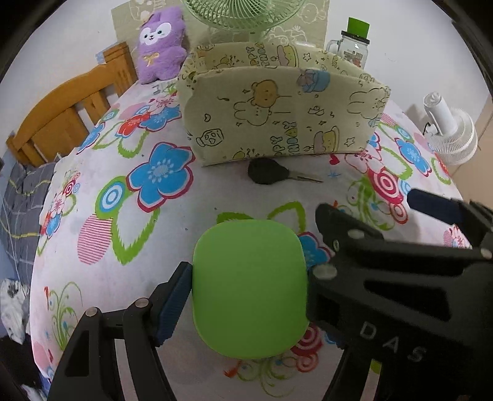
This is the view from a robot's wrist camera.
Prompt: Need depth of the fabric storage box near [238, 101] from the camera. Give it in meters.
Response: 0.12 m

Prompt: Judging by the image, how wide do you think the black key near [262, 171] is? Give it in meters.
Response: 0.04 m

